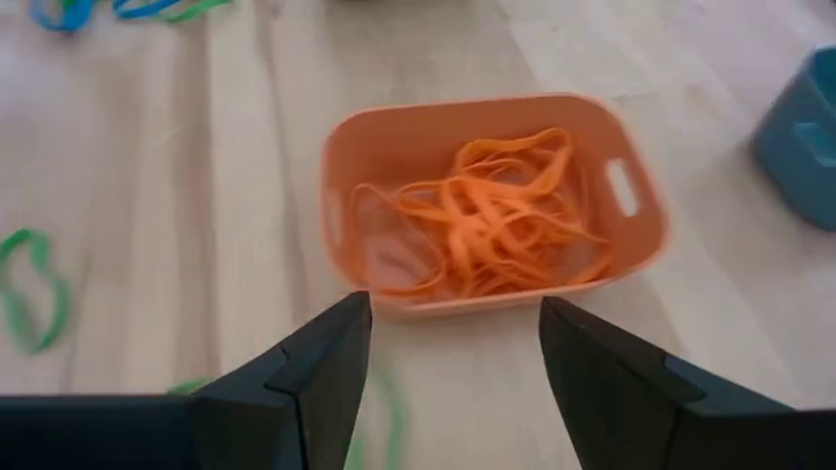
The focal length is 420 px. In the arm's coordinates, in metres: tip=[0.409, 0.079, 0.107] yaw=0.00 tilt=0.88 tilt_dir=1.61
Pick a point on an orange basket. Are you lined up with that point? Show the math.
Orange basket: pixel (391, 144)
Where the gripper would land if lowered straight down: (450, 391)
Gap right in the picture ~ -0.029 m
Gap up in the picture ~ 0.120 m
Picture right, in the arm's axes = (cos(yaw), sin(yaw)) = (cos(0.00), sin(0.00)) = (1.000, 0.000)
Picture up, in the arm's axes = (-sin(yaw), cos(yaw)) = (0.000, 1.000)
Move = gap right * picture right + gap up * picture up = -0.029 * (1.000, 0.000) + 0.120 * (0.000, 1.000) = (-0.029, 0.120) m
New position = tip + move = (0.409, 0.079) + (-0.029, 0.120) = (0.380, 0.199) m
Distance to move = sqrt((-0.029)**2 + 0.120**2) = 0.123 m
Lined up (within 0.02 m)? 0.123 >= 0.02, so no
